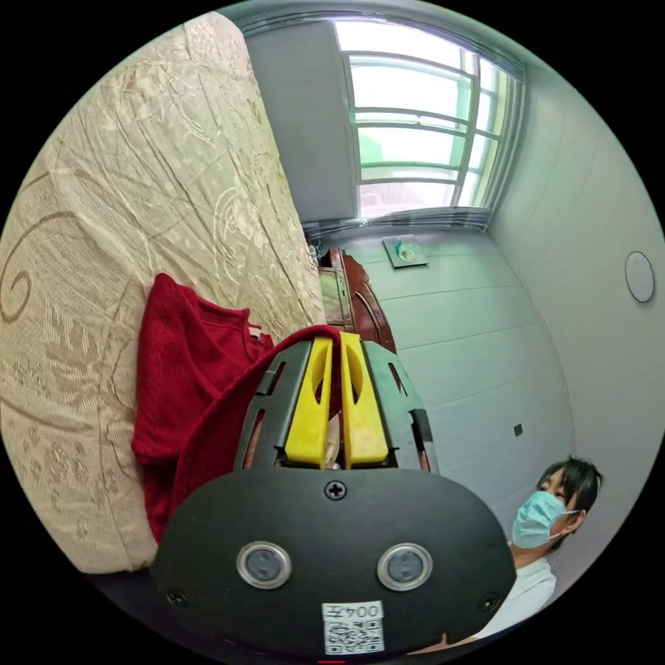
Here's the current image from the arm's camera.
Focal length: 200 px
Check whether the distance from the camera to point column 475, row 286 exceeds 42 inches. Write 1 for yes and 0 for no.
1
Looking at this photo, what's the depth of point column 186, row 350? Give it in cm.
23.1 centimetres
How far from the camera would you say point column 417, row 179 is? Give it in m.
1.860 metres
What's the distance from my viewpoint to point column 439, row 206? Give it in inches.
84.2 inches
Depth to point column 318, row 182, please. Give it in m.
1.743 metres
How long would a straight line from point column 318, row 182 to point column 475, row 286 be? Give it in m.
2.195 metres
